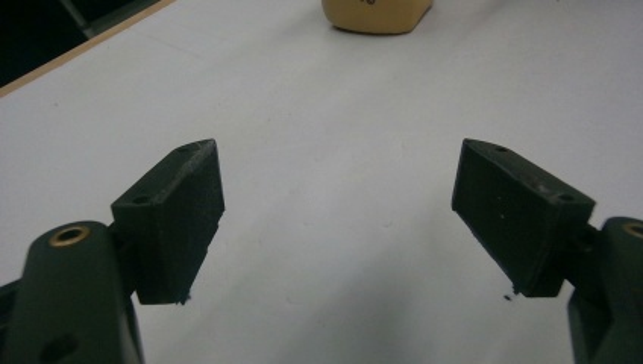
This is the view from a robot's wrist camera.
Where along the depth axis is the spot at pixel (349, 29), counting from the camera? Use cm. 25.2 cm.
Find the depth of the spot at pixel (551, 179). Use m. 0.080 m.
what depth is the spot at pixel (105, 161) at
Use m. 0.216 m.
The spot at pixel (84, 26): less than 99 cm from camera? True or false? False.
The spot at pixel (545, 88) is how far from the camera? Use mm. 174 mm.
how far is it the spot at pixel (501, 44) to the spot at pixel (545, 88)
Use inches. 1.9 in.
